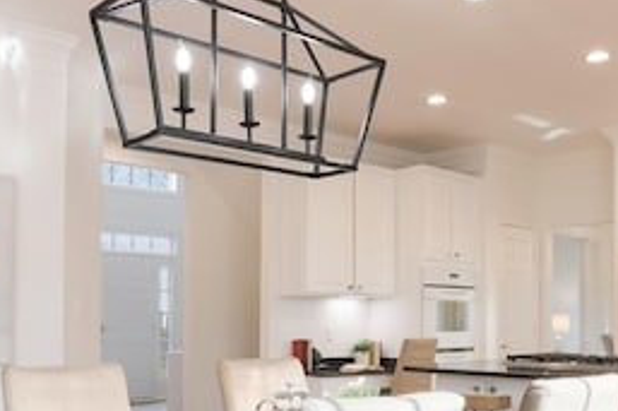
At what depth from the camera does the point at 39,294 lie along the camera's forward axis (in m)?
4.11

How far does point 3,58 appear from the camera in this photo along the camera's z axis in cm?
416

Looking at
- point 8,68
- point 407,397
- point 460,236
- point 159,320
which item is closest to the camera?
point 407,397

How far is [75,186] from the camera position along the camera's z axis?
4.61 m

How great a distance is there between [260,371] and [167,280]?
733cm

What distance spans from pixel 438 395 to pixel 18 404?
1.46 m

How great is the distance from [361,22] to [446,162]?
3.10m

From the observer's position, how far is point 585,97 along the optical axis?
17.5ft

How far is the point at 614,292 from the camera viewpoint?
20.2ft

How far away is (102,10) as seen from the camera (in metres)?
1.86

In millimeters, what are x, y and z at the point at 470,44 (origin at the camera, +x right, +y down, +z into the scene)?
(876, -849, 4359)

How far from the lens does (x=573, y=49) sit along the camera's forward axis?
14.5 feet

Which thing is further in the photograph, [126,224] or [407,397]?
[126,224]

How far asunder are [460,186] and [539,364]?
7.77 feet

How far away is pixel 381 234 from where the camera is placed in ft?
20.0

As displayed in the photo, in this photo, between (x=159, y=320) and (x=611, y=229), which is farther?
(x=159, y=320)

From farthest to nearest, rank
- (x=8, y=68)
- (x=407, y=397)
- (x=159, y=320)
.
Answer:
1. (x=159, y=320)
2. (x=8, y=68)
3. (x=407, y=397)

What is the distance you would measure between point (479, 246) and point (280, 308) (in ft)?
6.08

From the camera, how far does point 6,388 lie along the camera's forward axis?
2.35 m

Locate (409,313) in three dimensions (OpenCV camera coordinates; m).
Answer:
(0.80, 0.87, 6.09)

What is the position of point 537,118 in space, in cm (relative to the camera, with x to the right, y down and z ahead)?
(170, -61, 588)

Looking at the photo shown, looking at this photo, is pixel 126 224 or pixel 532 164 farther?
pixel 126 224

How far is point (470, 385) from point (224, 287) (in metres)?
2.93
